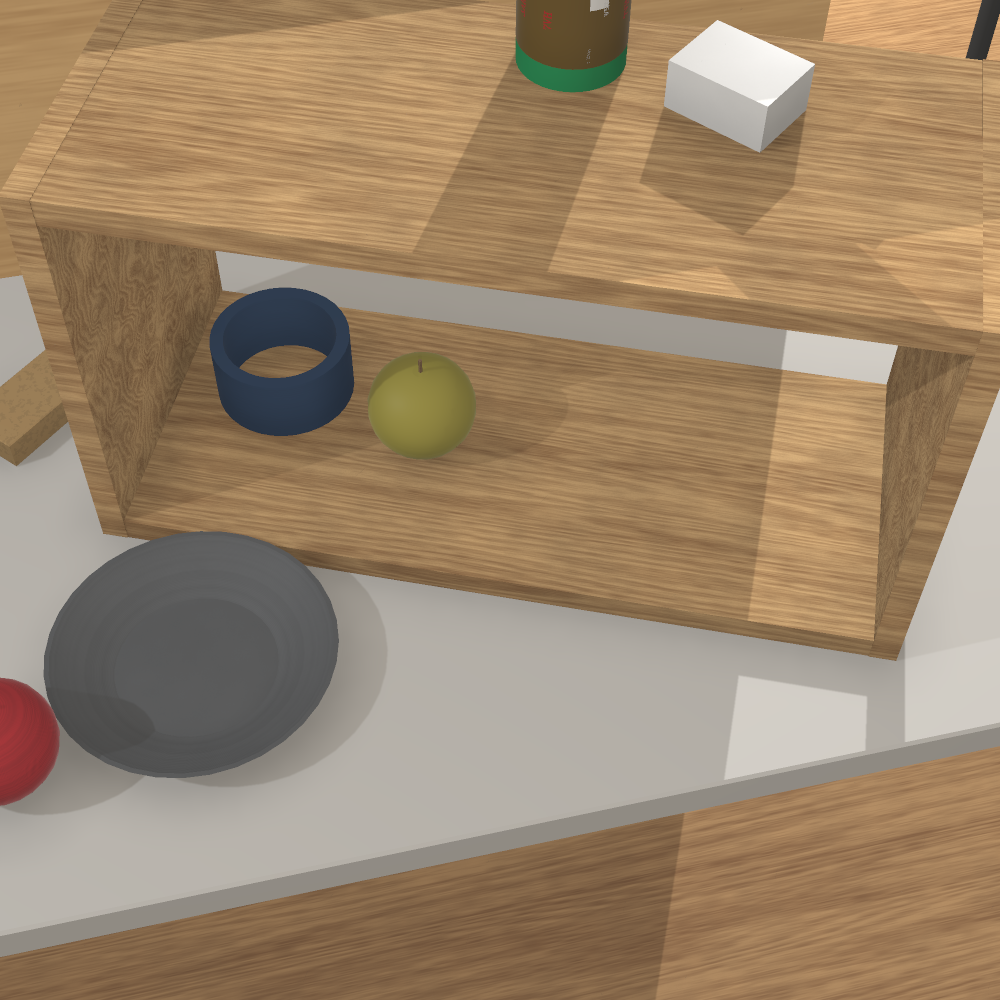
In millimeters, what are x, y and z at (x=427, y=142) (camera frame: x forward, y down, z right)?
(841, -191, -39)

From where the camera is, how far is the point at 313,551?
1.007 m

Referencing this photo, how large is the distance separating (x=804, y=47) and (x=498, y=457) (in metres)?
0.329

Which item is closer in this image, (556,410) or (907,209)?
(907,209)

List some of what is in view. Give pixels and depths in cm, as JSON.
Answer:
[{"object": "box", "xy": [29, 410], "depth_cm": 107.3}]

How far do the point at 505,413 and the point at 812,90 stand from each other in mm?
317

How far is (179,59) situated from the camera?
884 millimetres

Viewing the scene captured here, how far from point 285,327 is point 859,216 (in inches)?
17.67

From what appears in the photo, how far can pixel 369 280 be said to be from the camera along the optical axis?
1.186 meters

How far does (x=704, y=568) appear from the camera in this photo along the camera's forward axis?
3.285ft

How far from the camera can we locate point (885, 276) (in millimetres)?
780

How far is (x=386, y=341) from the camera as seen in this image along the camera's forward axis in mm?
1123

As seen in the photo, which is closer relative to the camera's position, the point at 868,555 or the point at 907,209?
the point at 907,209

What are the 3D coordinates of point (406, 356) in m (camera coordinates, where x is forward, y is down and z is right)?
(1.030, -0.094, -0.061)

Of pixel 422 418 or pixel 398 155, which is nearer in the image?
pixel 398 155

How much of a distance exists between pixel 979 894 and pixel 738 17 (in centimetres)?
92.7

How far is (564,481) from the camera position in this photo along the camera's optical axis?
1.045 meters

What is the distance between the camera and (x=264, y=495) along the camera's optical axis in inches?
40.75
